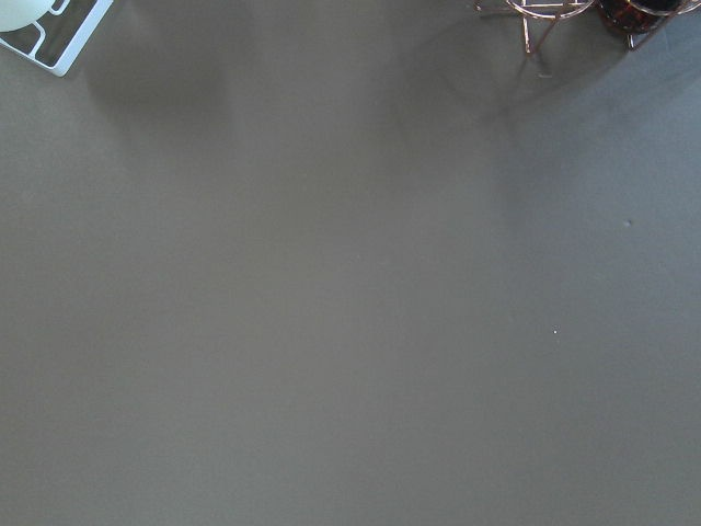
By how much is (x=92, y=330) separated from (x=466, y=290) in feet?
0.997

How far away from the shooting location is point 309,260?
0.417m

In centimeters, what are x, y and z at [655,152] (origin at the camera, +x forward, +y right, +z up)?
(42.3, 25.3, 9.4)

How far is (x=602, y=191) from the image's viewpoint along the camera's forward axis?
42.0 cm

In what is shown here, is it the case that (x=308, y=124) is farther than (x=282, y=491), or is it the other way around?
(x=308, y=124)

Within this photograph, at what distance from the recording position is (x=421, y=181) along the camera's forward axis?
42.3 cm

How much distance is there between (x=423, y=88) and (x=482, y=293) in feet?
0.588

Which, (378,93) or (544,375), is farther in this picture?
(378,93)

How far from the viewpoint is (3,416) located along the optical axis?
15.98 inches

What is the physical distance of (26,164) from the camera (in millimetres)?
429

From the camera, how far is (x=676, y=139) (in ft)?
1.389

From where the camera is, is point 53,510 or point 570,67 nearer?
point 53,510

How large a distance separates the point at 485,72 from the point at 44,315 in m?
0.418

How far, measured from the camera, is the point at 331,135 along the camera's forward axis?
428 millimetres

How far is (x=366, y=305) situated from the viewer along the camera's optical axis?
412 millimetres

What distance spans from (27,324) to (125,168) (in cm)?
15.0

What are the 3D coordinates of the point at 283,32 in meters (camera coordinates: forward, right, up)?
(0.439, -0.059, 0.202)

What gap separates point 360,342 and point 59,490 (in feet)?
0.865

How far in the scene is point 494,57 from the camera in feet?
1.424

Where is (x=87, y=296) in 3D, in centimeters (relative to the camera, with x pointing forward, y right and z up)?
(41.6, -21.6, -2.5)

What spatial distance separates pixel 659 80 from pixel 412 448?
0.369 meters
